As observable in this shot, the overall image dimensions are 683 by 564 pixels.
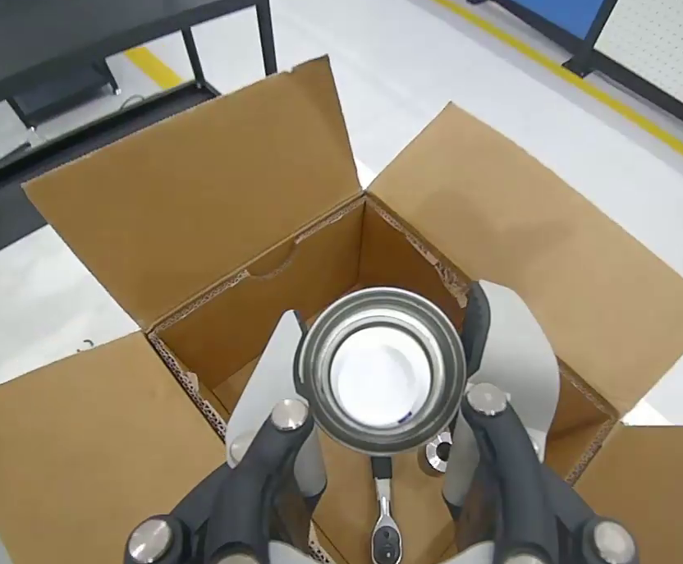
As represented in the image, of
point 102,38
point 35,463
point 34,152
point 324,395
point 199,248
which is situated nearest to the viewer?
point 324,395

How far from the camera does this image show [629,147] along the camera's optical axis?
166.9 cm

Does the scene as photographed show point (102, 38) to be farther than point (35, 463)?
Yes

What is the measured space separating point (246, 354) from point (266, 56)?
0.618m

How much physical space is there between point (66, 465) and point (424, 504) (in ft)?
1.007

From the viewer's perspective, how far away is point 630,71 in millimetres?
1796

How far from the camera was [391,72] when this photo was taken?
1864 mm

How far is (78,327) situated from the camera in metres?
0.496

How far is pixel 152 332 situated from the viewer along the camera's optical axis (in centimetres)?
32.3

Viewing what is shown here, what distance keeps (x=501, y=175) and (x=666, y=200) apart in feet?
5.602

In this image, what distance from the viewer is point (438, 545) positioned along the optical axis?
1.212 ft

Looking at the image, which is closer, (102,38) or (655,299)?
(655,299)

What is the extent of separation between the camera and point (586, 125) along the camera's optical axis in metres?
1.738

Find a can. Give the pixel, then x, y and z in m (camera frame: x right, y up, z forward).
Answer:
[379,378], at (0.008, -0.025, 0.097)

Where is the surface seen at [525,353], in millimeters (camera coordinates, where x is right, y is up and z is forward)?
(45, -19, 93)

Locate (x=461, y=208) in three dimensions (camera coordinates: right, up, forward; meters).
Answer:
(0.106, 0.063, 0.358)

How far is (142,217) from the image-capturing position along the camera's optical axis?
292 millimetres

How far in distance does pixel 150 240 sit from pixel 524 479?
0.295m
